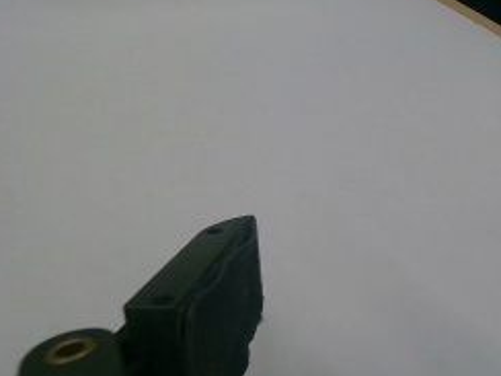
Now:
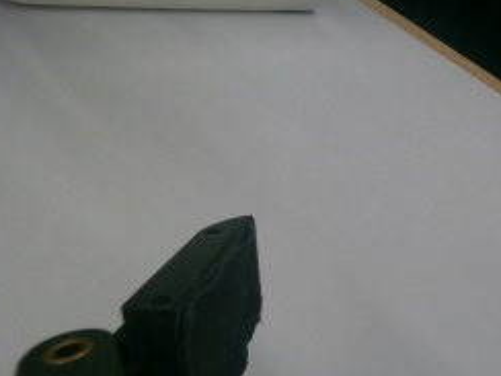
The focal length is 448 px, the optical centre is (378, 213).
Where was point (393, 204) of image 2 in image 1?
[401, 165]
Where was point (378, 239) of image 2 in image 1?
[387, 204]
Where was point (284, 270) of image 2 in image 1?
[281, 245]
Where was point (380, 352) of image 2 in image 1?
[396, 331]
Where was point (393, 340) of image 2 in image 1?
[410, 316]
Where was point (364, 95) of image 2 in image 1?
[362, 50]
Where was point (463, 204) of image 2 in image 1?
[478, 161]
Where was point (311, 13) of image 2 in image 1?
out of view
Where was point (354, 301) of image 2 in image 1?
[363, 275]
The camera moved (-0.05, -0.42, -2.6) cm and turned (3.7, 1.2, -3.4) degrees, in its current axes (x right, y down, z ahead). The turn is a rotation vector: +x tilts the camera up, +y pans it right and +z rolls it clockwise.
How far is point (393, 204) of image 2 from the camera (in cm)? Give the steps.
Same point in image 1: (401, 165)
Lens distortion: small
Corrected for the turn = (401, 165) rotated by (-3.7, -1.2, 3.4) degrees = (393, 195)
Parallax in y = 195 − 204 = -9 px, too small to triangulate
Estimated depth ≈ 26.4 cm
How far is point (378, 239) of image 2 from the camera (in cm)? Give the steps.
Same point in image 1: (387, 204)
Lens distortion: small
Corrected for the turn = (387, 204) rotated by (-3.7, -1.2, 3.4) degrees = (377, 233)
Parallax in y = 233 − 239 = -6 px, too small to triangulate
Estimated depth ≈ 23.7 cm
